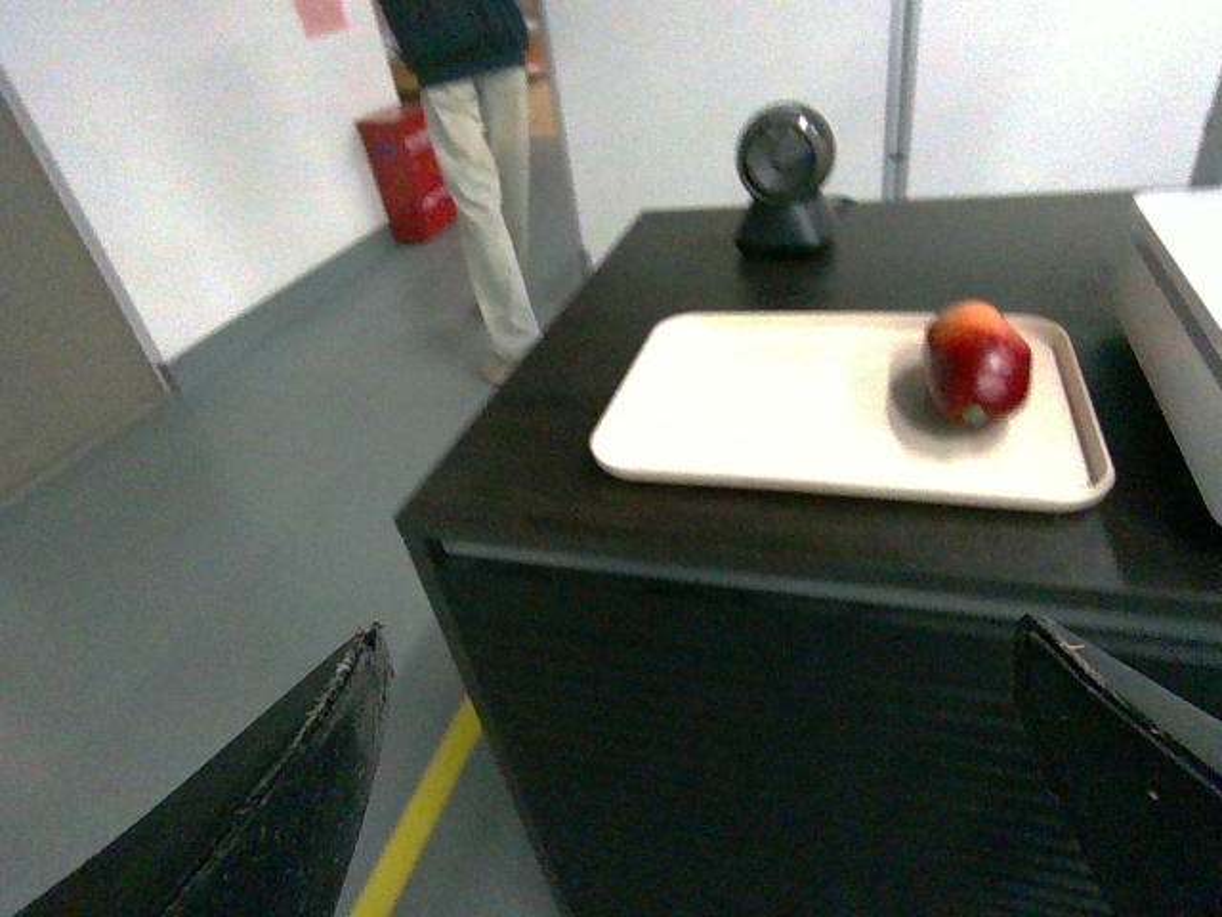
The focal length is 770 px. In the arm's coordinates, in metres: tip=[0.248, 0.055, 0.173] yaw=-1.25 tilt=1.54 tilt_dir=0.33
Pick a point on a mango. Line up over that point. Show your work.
Mango: at (974, 358)
Where the gripper would land: below the image
Offset right in the image ~ 0.180 m
Offset up in the image ~ 0.343 m
Image right, in the arm's axes = (cos(yaw), sin(yaw)) = (cos(-1.25), sin(-1.25)) = (0.315, -0.949)
Image up, in the arm's axes = (-sin(yaw), cos(yaw)) = (0.949, 0.315)
Move = offset right * image right + offset up * image up = 0.180 * (0.315, -0.949) + 0.343 * (0.949, 0.315) = (0.382, -0.063) m
New position = tip + move = (0.248, 0.055) + (0.382, -0.063) = (0.630, -0.008) m
Length of the move = sqrt(0.382**2 + (-0.063)**2) = 0.387 m
Lined up to begin with (within 0.02 m)? 0.387 >= 0.02, so no
